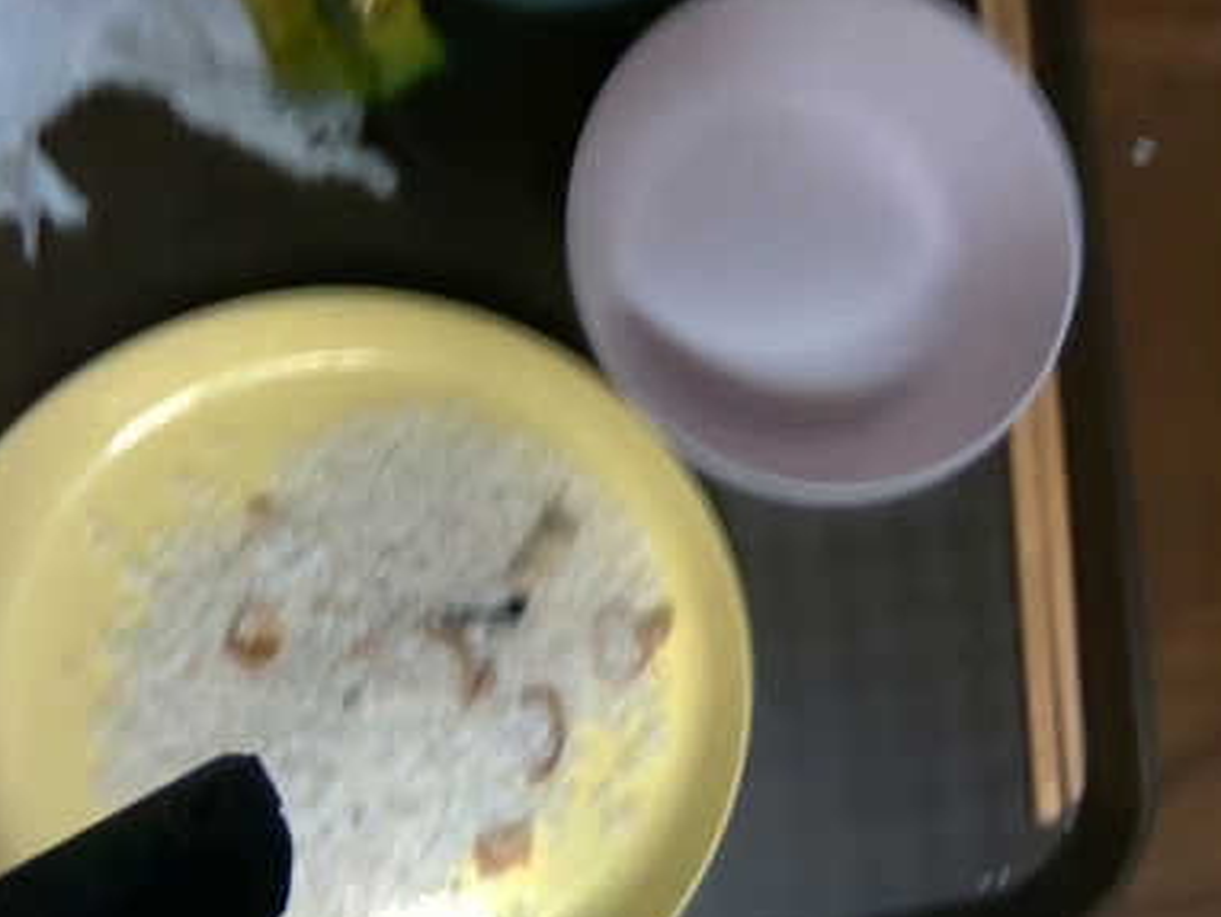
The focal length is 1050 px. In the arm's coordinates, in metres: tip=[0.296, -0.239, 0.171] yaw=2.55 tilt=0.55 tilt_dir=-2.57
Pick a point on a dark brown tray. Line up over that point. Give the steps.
Dark brown tray: pixel (921, 854)
Spot straight below the gripper: (596, 600)
Error right in the picture ~ 0.089 m
Error up in the picture ~ -0.072 m
Picture right, in the arm's axes = (cos(yaw), sin(yaw)) = (cos(2.55), sin(2.55)) = (-0.830, 0.558)
Picture up, in the arm's axes = (-sin(yaw), cos(yaw)) = (-0.558, -0.830)
Move = error right * picture right + error up * picture up = 0.089 * (-0.830, 0.558) + (-0.072) * (-0.558, -0.830) = (-0.034, 0.109) m
New position = tip + move = (0.296, -0.239) + (-0.034, 0.109) = (0.262, -0.130) m
Length of the move = sqrt((-0.034)**2 + 0.109**2) = 0.114 m
Lined up already (within 0.02 m)? 0.114 >= 0.02, so no
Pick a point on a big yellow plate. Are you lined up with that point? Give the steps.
Big yellow plate: pixel (171, 421)
Spot straight below the gripper: (596, 600)
Error right in the picture ~ -0.100 m
Error up in the picture ~ 0.043 m
Picture right, in the arm's axes = (cos(yaw), sin(yaw)) = (cos(2.55), sin(2.55)) = (-0.830, 0.558)
Picture up, in the arm's axes = (-sin(yaw), cos(yaw)) = (-0.558, -0.830)
Move = error right * picture right + error up * picture up = -0.100 * (-0.830, 0.558) + 0.043 * (-0.558, -0.830) = (0.059, -0.091) m
New position = tip + move = (0.296, -0.239) + (0.059, -0.091) = (0.355, -0.330) m
Length of the move = sqrt(0.059**2 + (-0.091)**2) = 0.108 m
Lined up (within 0.02 m)? 0.108 >= 0.02, so no
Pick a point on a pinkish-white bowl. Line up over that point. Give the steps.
Pinkish-white bowl: pixel (828, 193)
Spot straight below the gripper: (596, 600)
Error right in the picture ~ 0.059 m
Error up in the picture ~ 0.107 m
Picture right, in the arm's axes = (cos(yaw), sin(yaw)) = (cos(2.55), sin(2.55)) = (-0.830, 0.558)
Picture up, in the arm's axes = (-sin(yaw), cos(yaw)) = (-0.558, -0.830)
Move = error right * picture right + error up * picture up = 0.059 * (-0.830, 0.558) + 0.107 * (-0.558, -0.830) = (-0.109, -0.056) m
New position = tip + move = (0.296, -0.239) + (-0.109, -0.056) = (0.187, -0.295) m
Length of the move = sqrt((-0.109)**2 + (-0.056)**2) = 0.123 m
Lined up already (within 0.02 m)? 0.123 >= 0.02, so no
